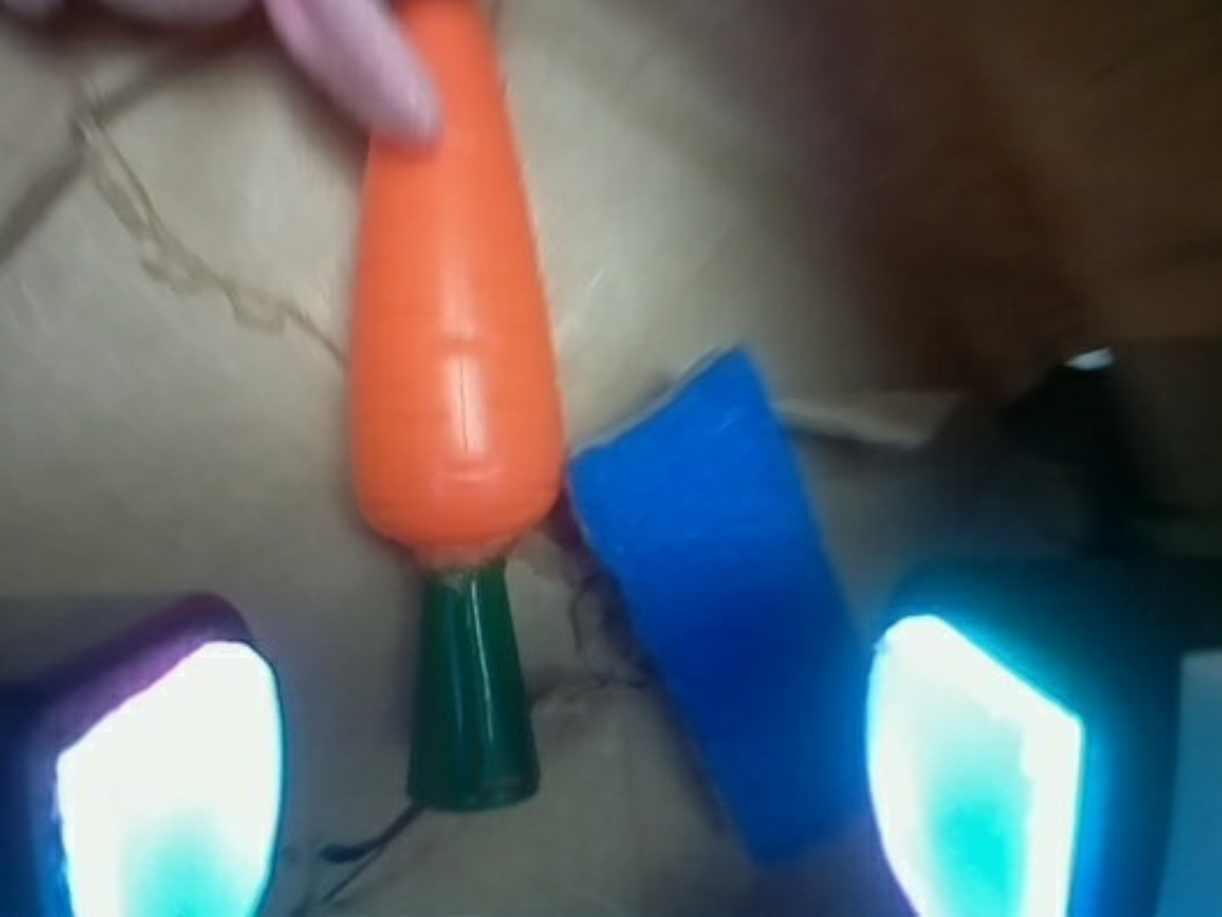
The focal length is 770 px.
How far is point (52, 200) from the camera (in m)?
0.111
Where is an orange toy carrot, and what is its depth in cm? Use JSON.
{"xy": [452, 417], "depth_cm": 10.0}
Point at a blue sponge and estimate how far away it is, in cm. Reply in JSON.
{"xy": [690, 501], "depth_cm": 10.8}
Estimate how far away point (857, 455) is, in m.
0.131
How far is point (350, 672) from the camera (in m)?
0.117
